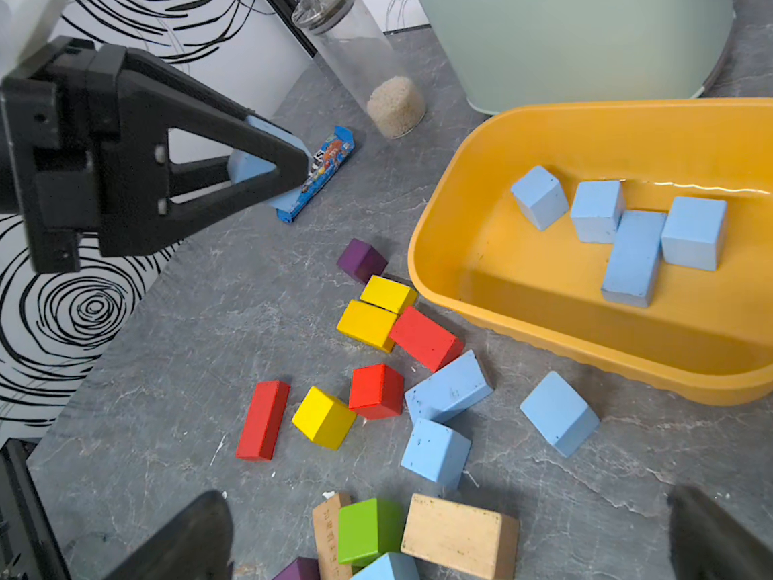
1. Which way, left or right, should the robot turn its wrist to bring the smooth red brick near 267,410 to the middle of the picture?
Left
2. Someone told to hand over the right one of the plain-wood block near 459,535 and the smooth red brick near 267,410, as seen in this photo, gives the plain-wood block near 459,535. Was that wrong?
No
3. Is this statement false or true: the yellow tub near 733,326 is larger than the plain-wood block near 459,535 in real life?
True
4. Sorting the image centre and the yellow tub near 733,326 by x ascending, which comes first, the object or the centre?
The centre
5. Pulled directly away from the camera, would the plain-wood block near 459,535 lead the way ahead of the smooth red brick near 267,410?
No
